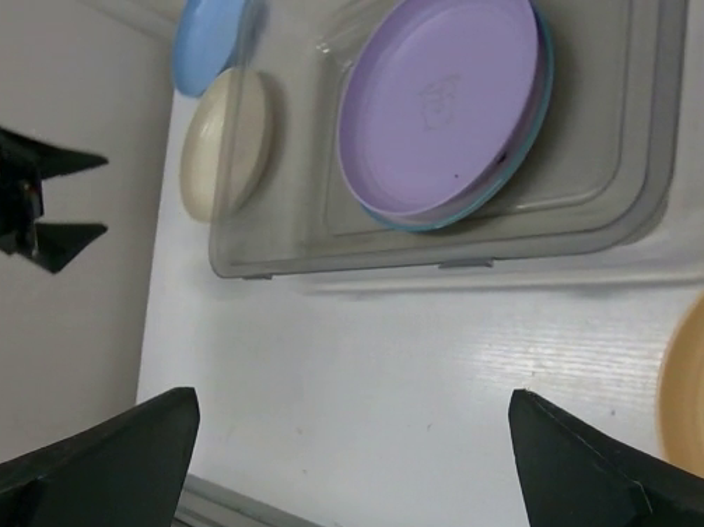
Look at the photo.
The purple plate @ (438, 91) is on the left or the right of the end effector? My answer: right.
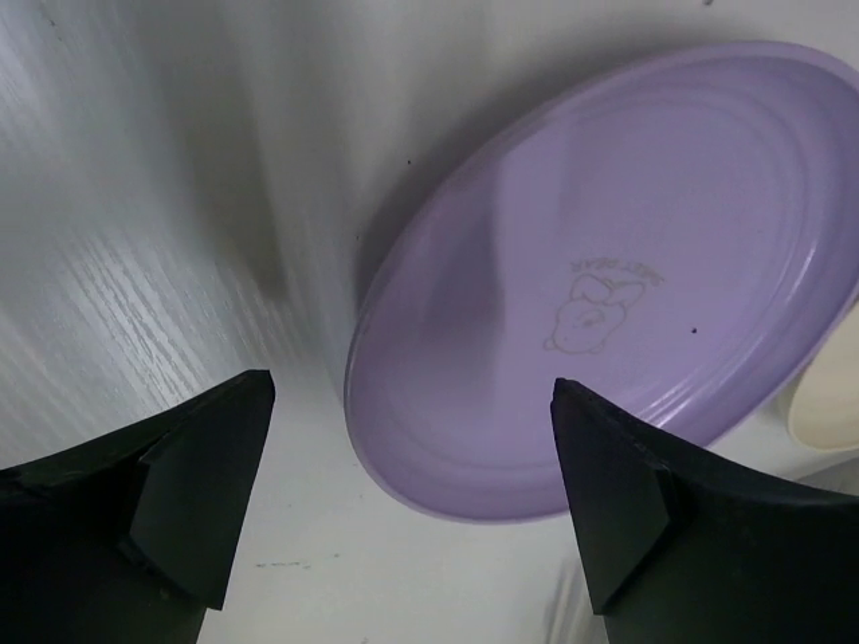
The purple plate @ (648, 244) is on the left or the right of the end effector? My answer: right.
